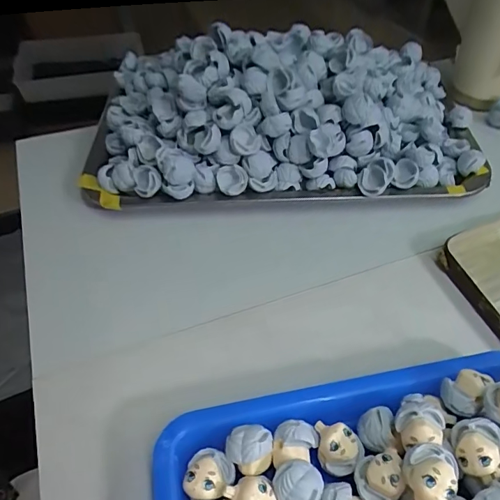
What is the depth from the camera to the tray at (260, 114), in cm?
38.8
